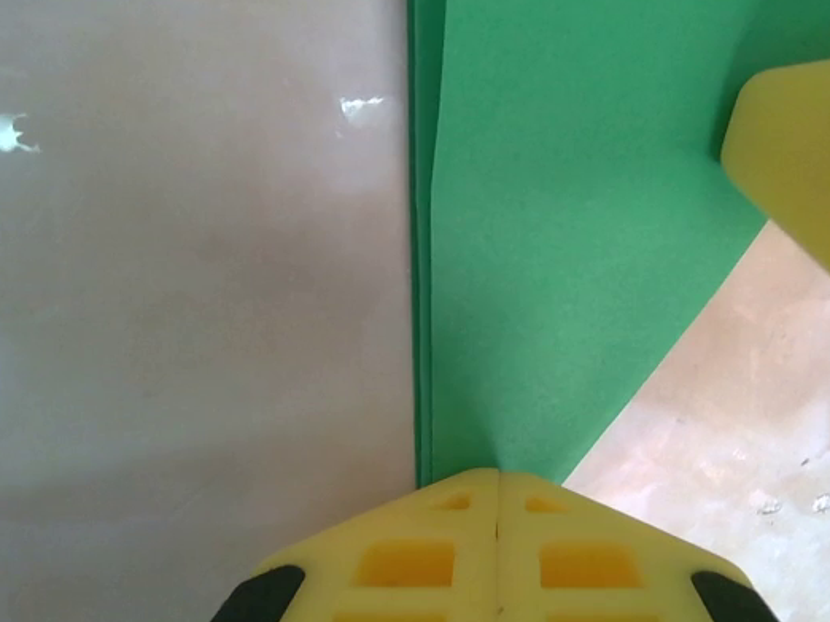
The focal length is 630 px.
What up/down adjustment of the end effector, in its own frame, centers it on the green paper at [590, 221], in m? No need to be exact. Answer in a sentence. The green paper at [590, 221] is 0.04 m up.
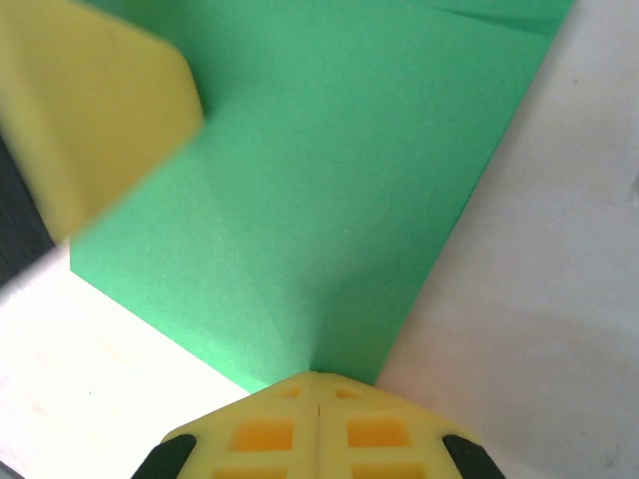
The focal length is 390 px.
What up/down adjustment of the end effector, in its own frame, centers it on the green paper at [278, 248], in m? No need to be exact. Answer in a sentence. The green paper at [278, 248] is 0.04 m up.
